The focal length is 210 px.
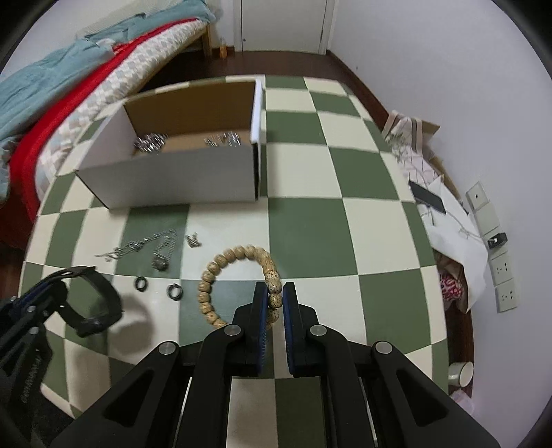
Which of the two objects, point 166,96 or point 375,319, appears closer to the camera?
point 375,319

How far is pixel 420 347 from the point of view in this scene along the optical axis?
13.7 centimetres

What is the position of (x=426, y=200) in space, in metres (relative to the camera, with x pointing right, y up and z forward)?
(0.441, 0.097, 0.495)

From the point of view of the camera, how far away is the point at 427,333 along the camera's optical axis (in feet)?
0.467

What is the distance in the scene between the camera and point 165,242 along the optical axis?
6.68 inches

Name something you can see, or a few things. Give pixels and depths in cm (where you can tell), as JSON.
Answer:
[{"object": "wall sockets", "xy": [504, 276]}, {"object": "phone", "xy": [428, 197], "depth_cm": 50.4}, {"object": "wooden bead bracelet", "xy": [221, 272]}, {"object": "mug", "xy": [461, 374]}]

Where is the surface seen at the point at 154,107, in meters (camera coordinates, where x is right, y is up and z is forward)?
(-0.141, 0.150, 0.188)

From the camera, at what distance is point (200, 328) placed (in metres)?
0.142

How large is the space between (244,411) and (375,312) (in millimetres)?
130

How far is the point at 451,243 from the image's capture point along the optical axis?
38.9cm

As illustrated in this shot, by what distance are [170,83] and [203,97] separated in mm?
1517

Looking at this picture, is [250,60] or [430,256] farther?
[250,60]

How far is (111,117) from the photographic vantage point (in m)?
0.157

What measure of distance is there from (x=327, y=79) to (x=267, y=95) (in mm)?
1354

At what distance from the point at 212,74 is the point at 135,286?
64.47 inches

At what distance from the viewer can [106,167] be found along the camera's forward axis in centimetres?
12.7

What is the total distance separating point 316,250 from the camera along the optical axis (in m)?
0.174

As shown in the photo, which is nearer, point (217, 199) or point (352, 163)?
point (217, 199)
